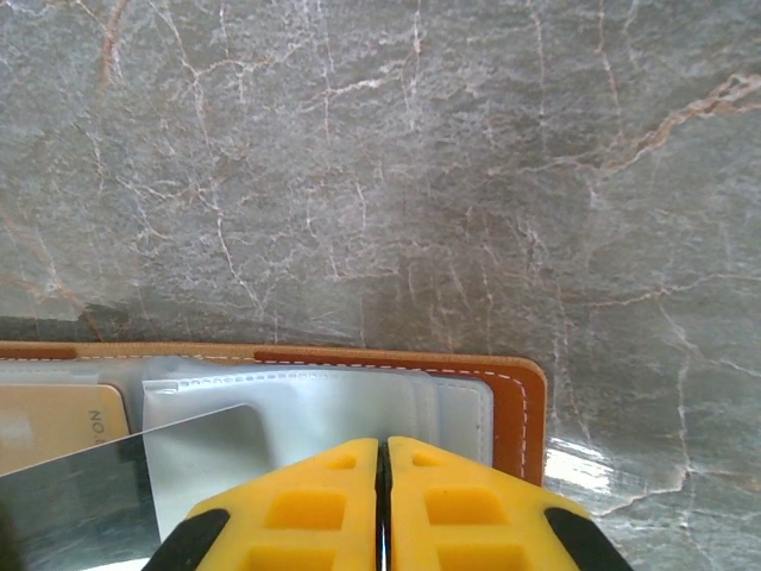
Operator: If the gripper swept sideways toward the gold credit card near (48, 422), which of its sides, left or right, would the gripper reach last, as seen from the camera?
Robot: Left.
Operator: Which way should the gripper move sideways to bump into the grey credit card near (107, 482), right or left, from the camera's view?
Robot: Left.
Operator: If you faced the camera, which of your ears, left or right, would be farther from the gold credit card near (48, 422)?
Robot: Left.
